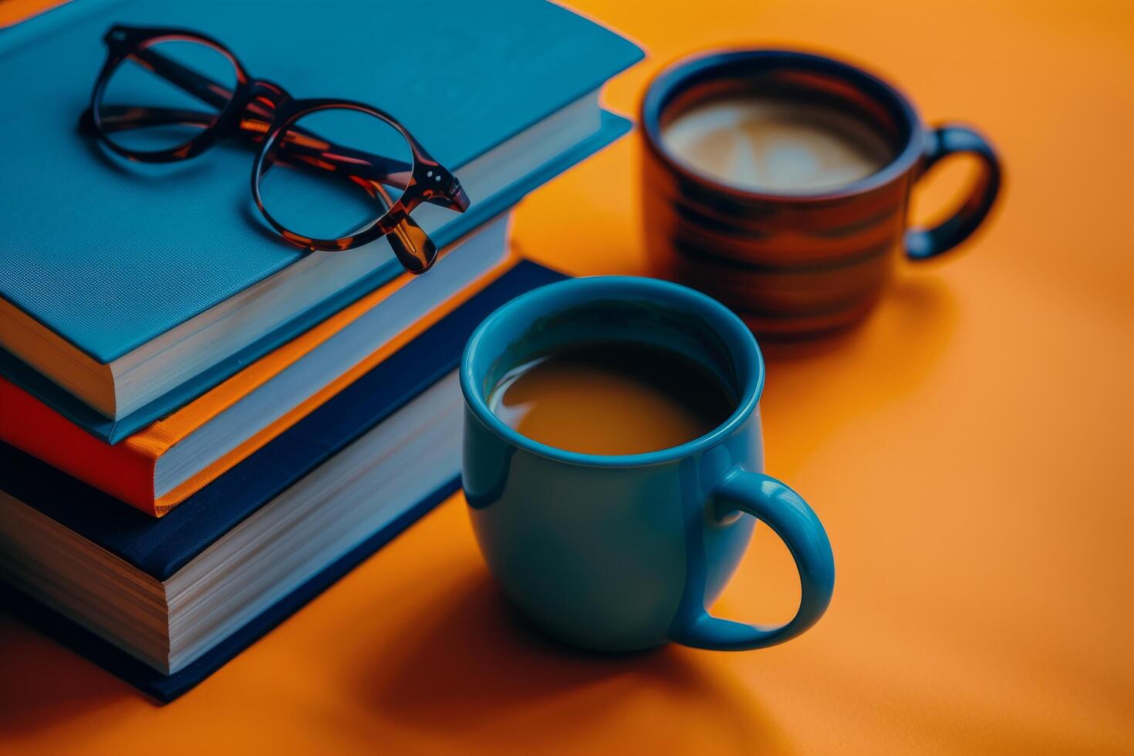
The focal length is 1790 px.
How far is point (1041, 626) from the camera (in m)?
0.567
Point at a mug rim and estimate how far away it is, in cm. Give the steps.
Pixel: (641, 287)
Opposite edges: (462, 379), (764, 362)
Size in pixels = sqrt((764 - 462)^2 + (379 - 362)^2) = 302 px
Real size: about 8.7 cm
Depth = focal length * real size / size in pixels = 1790 * 8.7 / 302 = 51.6 cm
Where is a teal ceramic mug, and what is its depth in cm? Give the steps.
Pixel: (631, 504)
Opposite edges: (525, 297), (723, 647)
Size in pixels = sqrt((723 - 525)^2 + (647 - 297)^2) = 402 px
Real size: about 11.5 cm
Depth = focal length * real size / size in pixels = 1790 * 11.5 / 402 = 51.2 cm
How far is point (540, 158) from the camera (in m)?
0.603
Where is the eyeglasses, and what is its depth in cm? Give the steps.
Pixel: (294, 138)
Opposite edges: (103, 67), (464, 210)
Size in pixels = sqrt((464 - 103)^2 + (210 - 67)^2) = 388 px
Real size: about 12.1 cm
Depth = focal length * real size / size in pixels = 1790 * 12.1 / 388 = 55.8 cm
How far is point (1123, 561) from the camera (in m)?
0.586
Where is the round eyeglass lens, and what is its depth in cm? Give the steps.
Pixel: (335, 173)
Opposite edges: (261, 200), (408, 144)
Size in pixels = sqrt((408 - 261)^2 + (200 - 144)^2) = 157 px
Real size: about 4.9 cm
Depth = focal length * real size / size in pixels = 1790 * 4.9 / 157 = 55.9 cm
